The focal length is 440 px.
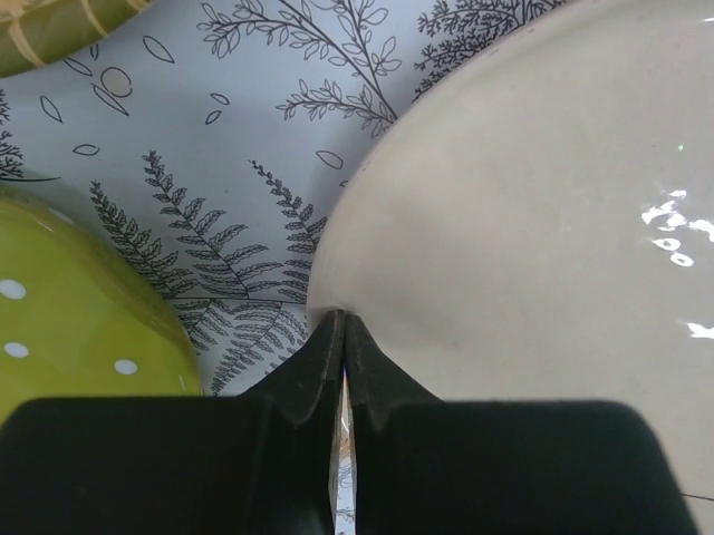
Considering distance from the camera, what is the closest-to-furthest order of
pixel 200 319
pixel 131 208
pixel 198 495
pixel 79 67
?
pixel 198 495 → pixel 79 67 → pixel 131 208 → pixel 200 319

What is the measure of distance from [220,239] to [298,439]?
0.338 ft

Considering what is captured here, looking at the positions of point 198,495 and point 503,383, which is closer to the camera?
point 198,495

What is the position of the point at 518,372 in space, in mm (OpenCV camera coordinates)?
(63, 37, 160)

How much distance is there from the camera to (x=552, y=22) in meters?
0.108

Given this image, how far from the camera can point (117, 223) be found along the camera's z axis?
13.2 cm

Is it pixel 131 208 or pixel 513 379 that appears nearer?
pixel 131 208

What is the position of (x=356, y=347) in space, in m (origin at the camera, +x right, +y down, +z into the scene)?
(0.002, 0.019, 0.108)

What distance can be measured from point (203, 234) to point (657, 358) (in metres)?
0.165

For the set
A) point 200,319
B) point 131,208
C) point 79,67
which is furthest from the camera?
point 200,319

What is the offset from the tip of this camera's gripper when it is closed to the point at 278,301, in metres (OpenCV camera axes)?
(-0.023, -0.007, 0.005)

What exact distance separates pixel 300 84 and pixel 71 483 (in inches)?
4.20

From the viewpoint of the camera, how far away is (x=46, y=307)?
5.31 inches

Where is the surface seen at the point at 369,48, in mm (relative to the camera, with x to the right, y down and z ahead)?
(6, -57, 112)

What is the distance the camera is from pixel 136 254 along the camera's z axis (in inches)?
5.46

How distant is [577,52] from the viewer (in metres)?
0.110

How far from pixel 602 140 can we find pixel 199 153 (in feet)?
0.368

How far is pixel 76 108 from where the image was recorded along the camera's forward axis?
0.371ft

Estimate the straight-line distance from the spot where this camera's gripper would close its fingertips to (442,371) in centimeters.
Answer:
4.2

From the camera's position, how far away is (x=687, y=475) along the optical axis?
190mm

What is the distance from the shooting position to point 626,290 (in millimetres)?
143

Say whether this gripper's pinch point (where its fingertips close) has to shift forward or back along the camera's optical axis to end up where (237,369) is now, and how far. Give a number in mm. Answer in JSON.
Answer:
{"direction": "forward", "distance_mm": 21}

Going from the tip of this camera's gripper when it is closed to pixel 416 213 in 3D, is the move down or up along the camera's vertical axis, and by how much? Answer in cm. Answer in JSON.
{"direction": "up", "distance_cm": 3.5}

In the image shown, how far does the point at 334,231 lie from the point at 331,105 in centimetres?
3.7

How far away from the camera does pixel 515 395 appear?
165 mm

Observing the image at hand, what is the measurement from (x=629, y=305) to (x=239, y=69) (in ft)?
0.469
